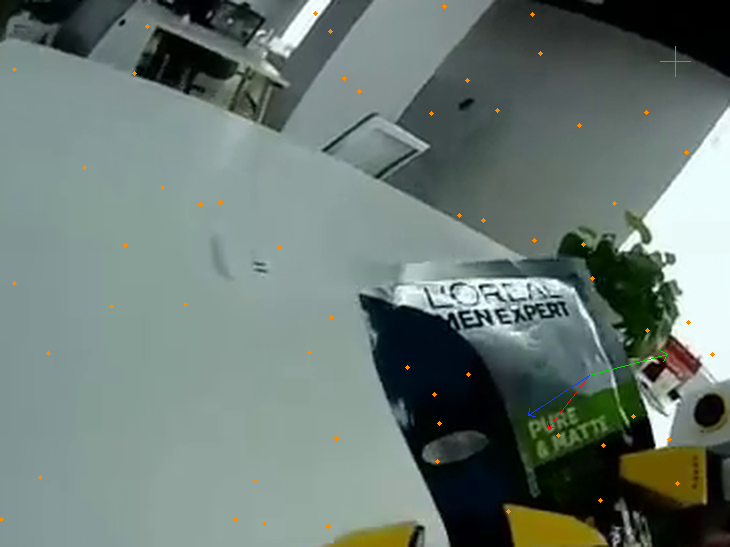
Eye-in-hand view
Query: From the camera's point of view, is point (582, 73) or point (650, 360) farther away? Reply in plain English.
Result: Farther: point (582, 73)
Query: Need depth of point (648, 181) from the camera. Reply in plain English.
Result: The depth is 6.8 feet.
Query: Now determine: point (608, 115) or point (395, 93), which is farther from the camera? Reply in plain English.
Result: My answer is point (395, 93).
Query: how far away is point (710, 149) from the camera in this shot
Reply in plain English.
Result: Close to 6.0 feet.
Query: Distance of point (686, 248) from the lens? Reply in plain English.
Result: It's 6.2 feet away.
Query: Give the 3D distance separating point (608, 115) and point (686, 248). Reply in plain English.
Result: It comes to 3.4 feet.
